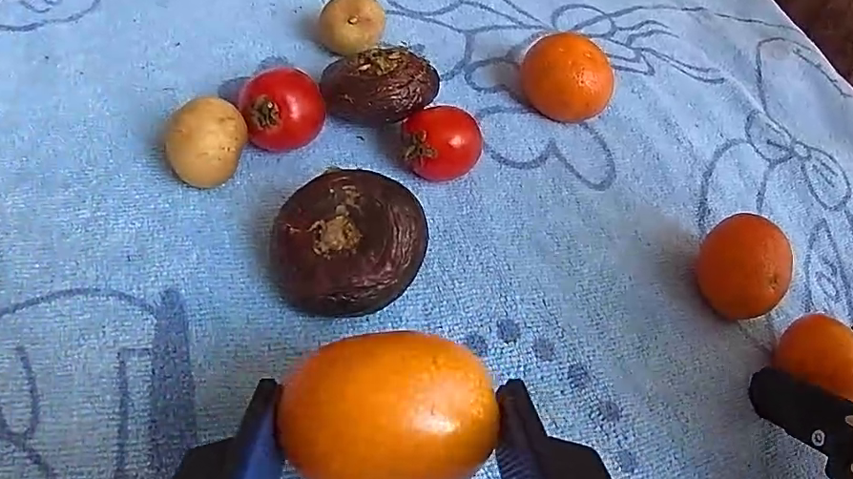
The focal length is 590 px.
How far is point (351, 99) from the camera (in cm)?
19.2
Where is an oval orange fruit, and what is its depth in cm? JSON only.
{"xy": [389, 419], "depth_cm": 9.8}
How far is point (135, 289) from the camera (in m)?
0.151
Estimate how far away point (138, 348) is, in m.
0.140
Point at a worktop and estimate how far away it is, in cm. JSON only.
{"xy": [12, 121], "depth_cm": 17.5}
